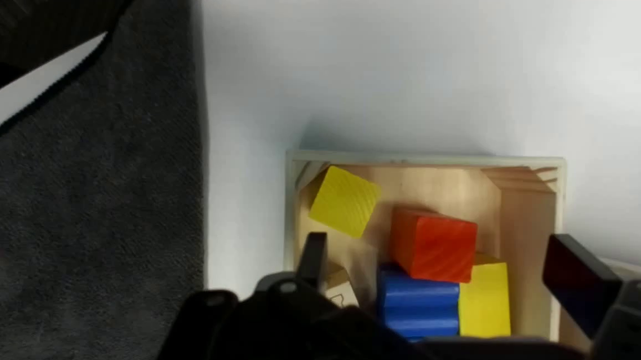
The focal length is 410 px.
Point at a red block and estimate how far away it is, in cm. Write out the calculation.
Position in the image: (432, 244)
Edge pixels: (427, 279), (436, 214)
Size in the image = sqrt((436 - 427)^2 + (279 - 214)^2) = 66 px
Physical size: about 3.1 cm
Depth = focal length * physical size / size in the image = 410 * 3.1 / 66 = 19.3 cm
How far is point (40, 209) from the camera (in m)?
0.22
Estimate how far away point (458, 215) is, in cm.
25.1
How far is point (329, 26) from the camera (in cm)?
23.8
